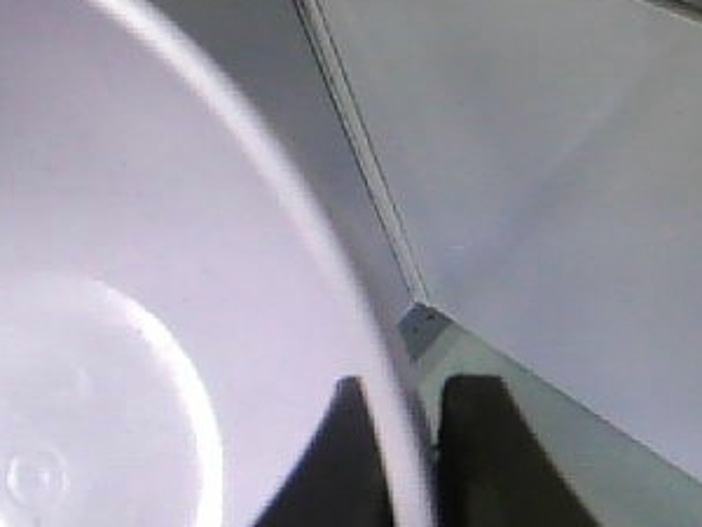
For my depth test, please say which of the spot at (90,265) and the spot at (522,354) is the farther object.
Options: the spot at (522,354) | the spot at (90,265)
the spot at (522,354)

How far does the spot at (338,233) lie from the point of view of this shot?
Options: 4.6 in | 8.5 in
4.6 in

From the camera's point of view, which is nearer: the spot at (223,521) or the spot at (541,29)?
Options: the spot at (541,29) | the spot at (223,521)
the spot at (223,521)

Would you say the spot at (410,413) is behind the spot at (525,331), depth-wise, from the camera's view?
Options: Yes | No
No

